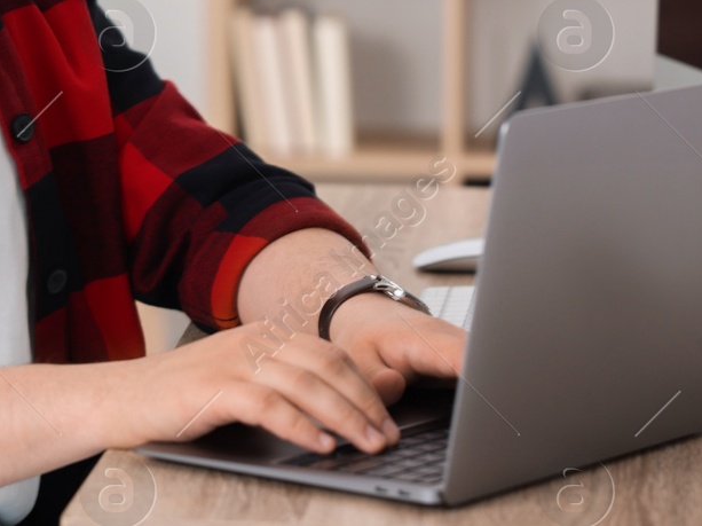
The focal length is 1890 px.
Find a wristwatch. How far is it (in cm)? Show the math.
Position in the image: (365, 289)
Endpoints: (322, 308), (416, 296)
Size in the image = sqrt((416 - 322)^2 + (308 - 296)^2) = 95 px
Actual size: about 6.0 cm
Depth = focal length * actual size / size in the image = 1890 * 6.0 / 95 = 119.4 cm
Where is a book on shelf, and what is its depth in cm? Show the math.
Position in the image: (333, 87)
Endpoints: (329, 16), (338, 157)
Size in the image = sqrt((338 - 329)^2 + (157 - 16)^2) = 141 px
Actual size: about 22.3 cm
Depth = focal length * actual size / size in the image = 1890 * 22.3 / 141 = 298.9 cm
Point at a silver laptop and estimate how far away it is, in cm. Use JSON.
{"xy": [582, 298], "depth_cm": 93.4}
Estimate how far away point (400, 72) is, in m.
3.16
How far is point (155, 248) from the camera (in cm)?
141.8
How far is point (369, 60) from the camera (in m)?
3.15
